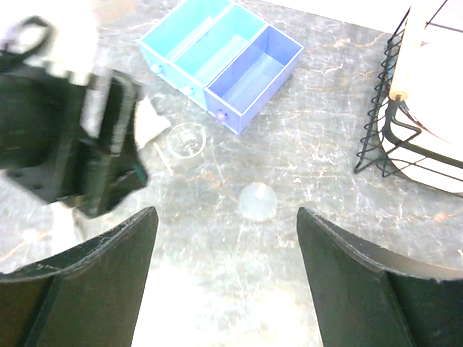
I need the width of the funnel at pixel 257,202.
6.5 centimetres

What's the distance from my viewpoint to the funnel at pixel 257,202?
46.1 centimetres

